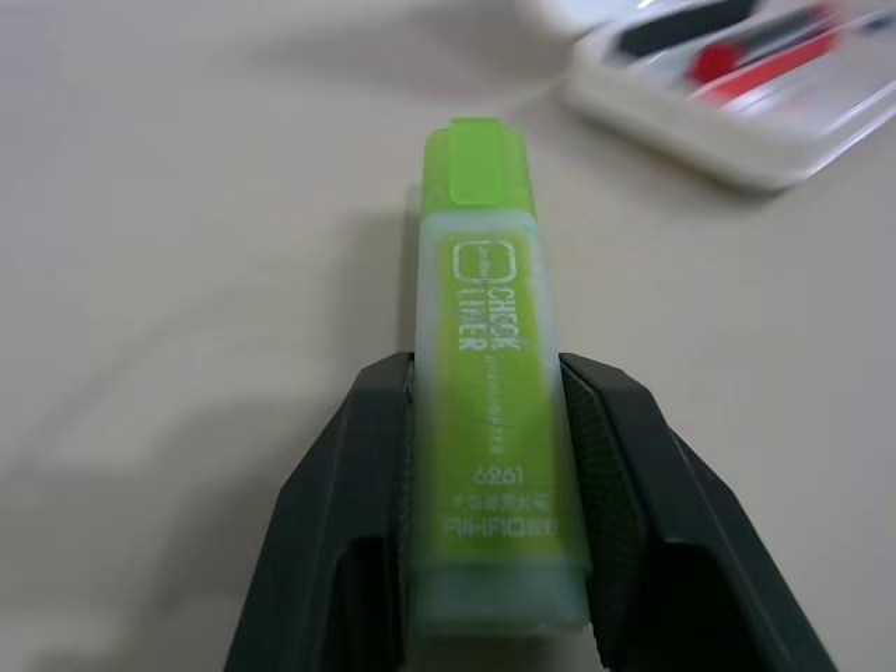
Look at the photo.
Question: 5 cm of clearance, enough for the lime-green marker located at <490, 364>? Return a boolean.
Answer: true

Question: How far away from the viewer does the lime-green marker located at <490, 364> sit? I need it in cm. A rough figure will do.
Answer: approx. 9 cm

